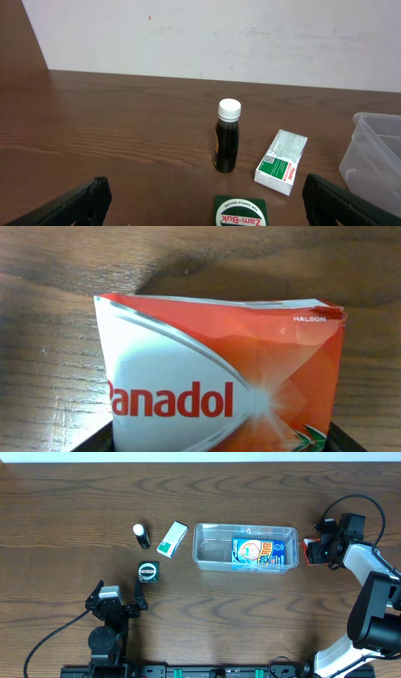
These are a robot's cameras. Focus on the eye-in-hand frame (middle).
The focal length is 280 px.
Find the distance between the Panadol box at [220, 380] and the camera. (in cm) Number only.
7.1
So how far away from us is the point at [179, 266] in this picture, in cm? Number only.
10.7
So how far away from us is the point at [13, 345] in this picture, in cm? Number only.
11.3
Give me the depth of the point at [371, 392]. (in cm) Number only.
10.6
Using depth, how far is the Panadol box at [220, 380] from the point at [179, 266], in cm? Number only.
5.4
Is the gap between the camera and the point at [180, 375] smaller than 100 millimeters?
Yes
